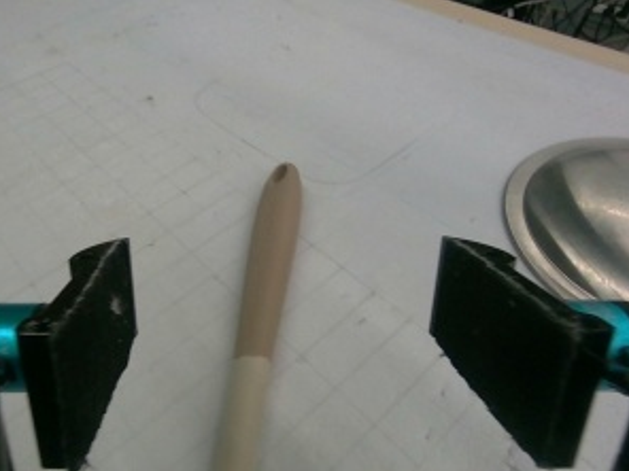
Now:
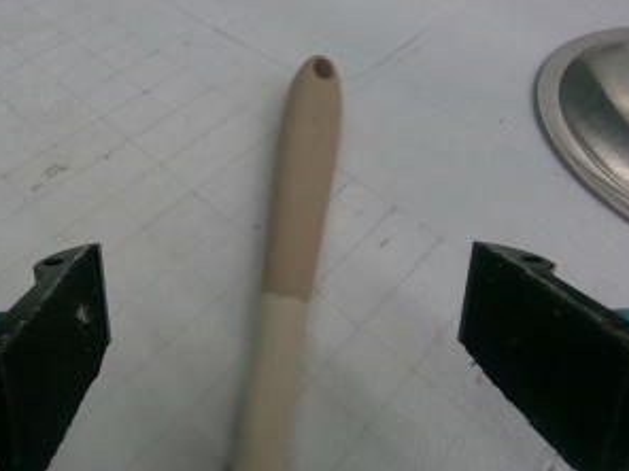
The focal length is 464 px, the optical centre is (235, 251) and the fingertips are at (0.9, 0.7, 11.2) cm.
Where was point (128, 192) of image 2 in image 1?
[165, 273]
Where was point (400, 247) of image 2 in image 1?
[375, 324]
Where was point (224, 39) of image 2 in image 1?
[248, 148]
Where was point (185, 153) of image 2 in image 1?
[211, 243]
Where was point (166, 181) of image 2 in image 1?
[195, 265]
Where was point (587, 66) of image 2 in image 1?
[555, 172]
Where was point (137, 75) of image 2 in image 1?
[178, 178]
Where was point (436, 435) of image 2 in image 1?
out of view
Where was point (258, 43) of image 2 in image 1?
[275, 152]
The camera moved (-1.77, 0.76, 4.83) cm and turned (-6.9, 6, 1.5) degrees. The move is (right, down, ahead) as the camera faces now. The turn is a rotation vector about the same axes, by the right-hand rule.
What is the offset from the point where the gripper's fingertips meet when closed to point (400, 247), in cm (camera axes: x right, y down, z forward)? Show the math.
In image 1: (375, 324)
Lens distortion: small
Without the rotation = (375, 324) rotated by (6.9, -6, -1.5) degrees = (323, 263)
Disparity in x = 323 - 400 = -77 px
Pixels from centre = 323 - 235 = 88 px
Depth = (focal length × move right - pixels from centre × move ahead) / disparity = (464 × (-1.77) - 88 × 4.83) / (-77) = (-821.28 - 425.04) / (-77) = -1246.32 / (-77) = 16.2 cm
Right of the camera = (x - centre x) × depth / focal length = (400 - 235) × 16.2 / 464 = 5.8 cm
Down from the camera = (y - centre y) × depth / focal length = (247 - 251) × 16.2 / 464 = -0.1 cm
From the fingertips = (right, down, depth) - fingertips = (5.8, -0.1, 16.2) - (0.9, 0.7, 11.2) = (4.9, -0.8, 5.0) cm
Is that point where the fingertips would close? no
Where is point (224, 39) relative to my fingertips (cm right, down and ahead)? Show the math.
In image 1: (248, 148)
Lens distortion: small
Without the rotation = (248, 148) rotated by (6.9, -6, -1.5) degrees = (195, 87)
Disparity in y = 87 - 39 = 48 px
Pixels from centre = 87 - 251 = -164 px
Depth = (focal length × move down - pixels from centre × move ahead) / disparity = (464 × 0.76 - (-164) × 4.83) / 48 = (352.64 - (-792.12)) / 48 = 1144.76 / 48 = 23.8 cm
Right of the camera = (x - centre x) × depth / focal length = (224 - 235) × 23.8 / 464 = -0.6 cm
Down from the camera = (y - centre y) × depth / focal length = (39 - 251) × 23.8 / 464 = -10.9 cm
From the fingertips = (right, down, depth) - fingertips = (-0.6, -10.9, 23.8) - (0.9, 0.7, 11.2) = (-1.5, -11.6, 12.6) cm
Is that point where the fingertips would close? no
